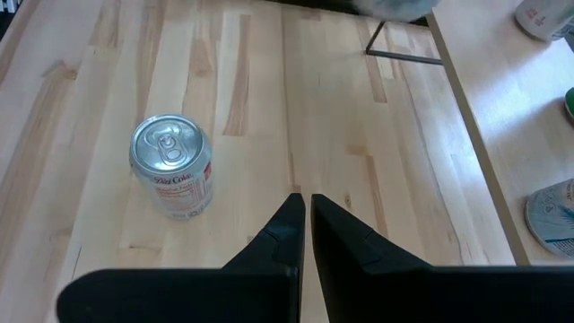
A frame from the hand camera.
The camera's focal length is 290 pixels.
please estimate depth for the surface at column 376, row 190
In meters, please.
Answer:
0.385 meters.
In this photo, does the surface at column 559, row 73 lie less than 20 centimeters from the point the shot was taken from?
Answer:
No.
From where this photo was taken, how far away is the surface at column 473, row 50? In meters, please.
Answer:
0.323 meters.
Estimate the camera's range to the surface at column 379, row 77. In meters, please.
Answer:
0.482 meters.
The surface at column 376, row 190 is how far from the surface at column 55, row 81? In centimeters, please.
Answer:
43.2 centimeters.
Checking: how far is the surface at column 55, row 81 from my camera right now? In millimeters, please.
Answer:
361 millimeters.
